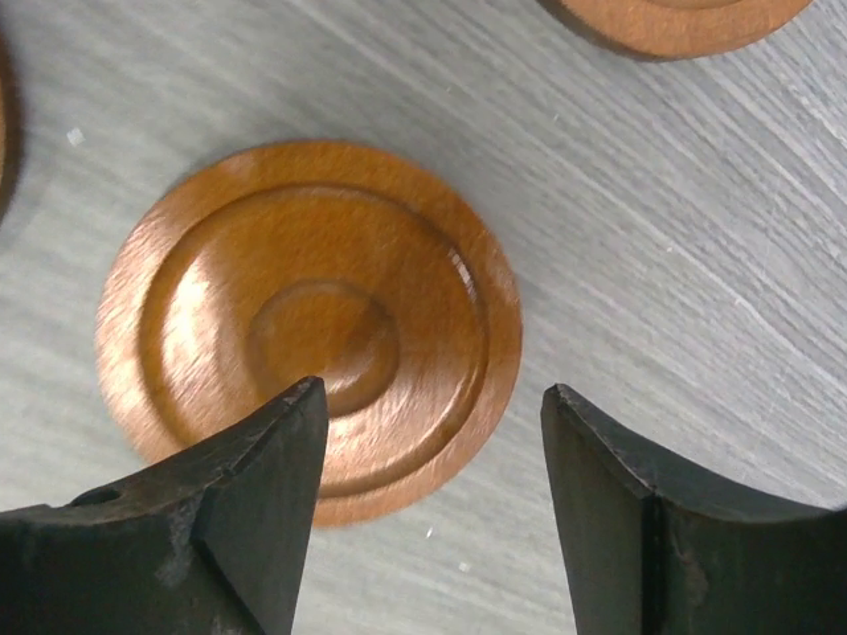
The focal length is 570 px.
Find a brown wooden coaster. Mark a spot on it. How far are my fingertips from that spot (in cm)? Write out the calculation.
Where the fingertips would meet: at (432, 394), depth ≈ 14.9 cm
Brown wooden coaster: at (312, 263), depth ≈ 14.5 cm
Forward = object depth − fingertip depth = 14.5 − 14.9 = -0.4 cm
Right of the fingertips ≈ -3.0 cm
Down from the fingertips ≈ -3.3 cm
Distance = √(forward² + right² + down²) = √((-0.4)² + (-3.0)² + (-3.3)²) = 4.5 cm
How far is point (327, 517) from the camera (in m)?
0.167
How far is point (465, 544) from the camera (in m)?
0.199
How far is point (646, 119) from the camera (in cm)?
15.9
